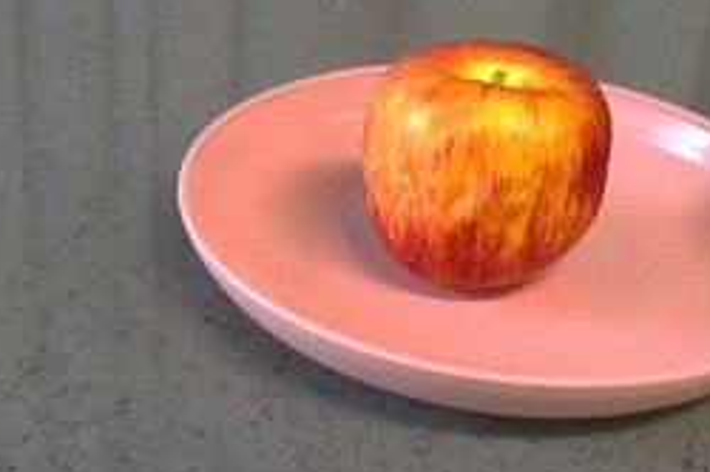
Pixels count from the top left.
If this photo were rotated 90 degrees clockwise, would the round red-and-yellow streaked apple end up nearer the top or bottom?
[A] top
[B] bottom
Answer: B
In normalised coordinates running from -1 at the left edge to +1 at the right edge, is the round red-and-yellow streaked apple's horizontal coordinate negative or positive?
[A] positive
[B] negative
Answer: A
